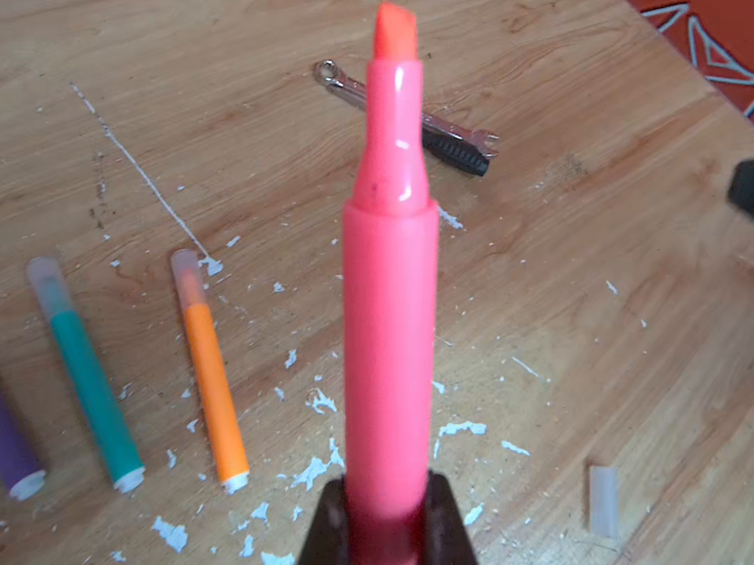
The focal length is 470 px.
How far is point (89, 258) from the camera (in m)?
0.29
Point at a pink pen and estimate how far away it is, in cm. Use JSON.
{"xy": [391, 214], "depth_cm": 6.7}
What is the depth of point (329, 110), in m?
0.38
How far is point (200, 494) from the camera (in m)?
0.25
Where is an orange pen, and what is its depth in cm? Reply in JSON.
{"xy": [216, 398], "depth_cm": 26.1}
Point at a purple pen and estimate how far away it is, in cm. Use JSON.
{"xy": [4, 445], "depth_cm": 23.0}
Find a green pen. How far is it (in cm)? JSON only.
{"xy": [101, 410], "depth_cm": 24.6}
